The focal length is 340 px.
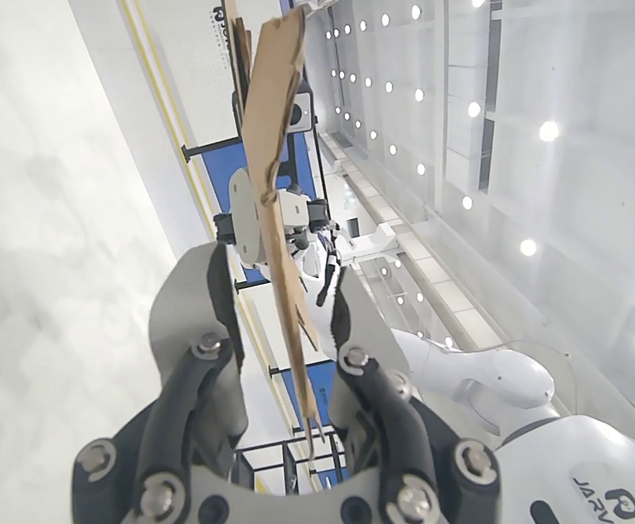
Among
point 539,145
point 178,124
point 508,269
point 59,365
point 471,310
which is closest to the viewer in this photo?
point 59,365

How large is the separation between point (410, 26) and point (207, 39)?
159.56 inches

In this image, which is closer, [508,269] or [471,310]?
[508,269]

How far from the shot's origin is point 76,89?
397 mm

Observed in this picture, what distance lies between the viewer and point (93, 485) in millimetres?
60

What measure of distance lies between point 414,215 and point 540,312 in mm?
2927

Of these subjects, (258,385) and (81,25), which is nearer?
(81,25)

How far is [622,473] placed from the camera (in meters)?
0.366

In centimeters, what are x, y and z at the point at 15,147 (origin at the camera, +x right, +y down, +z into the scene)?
(-27.5, -10.6, 27.6)

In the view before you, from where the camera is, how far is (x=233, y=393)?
83mm

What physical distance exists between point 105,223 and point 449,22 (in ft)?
18.466

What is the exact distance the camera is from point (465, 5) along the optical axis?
4283mm

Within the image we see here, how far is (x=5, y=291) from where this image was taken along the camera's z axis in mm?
236

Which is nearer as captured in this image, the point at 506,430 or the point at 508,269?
the point at 506,430

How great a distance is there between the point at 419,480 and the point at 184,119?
10.640ft

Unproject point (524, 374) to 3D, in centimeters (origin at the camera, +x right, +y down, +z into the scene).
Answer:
(33.7, 18.3, 55.6)

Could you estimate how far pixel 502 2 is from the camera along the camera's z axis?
3.773 m

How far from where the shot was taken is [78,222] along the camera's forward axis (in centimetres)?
35.1

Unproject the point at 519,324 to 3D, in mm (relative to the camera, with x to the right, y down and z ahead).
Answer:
(2855, 880, 4884)

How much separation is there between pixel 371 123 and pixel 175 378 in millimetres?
7803

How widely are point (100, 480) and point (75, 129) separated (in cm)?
45.5

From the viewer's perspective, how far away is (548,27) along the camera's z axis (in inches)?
132.30

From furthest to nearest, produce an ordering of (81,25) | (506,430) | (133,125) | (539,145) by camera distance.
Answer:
(539,145) > (133,125) > (81,25) > (506,430)
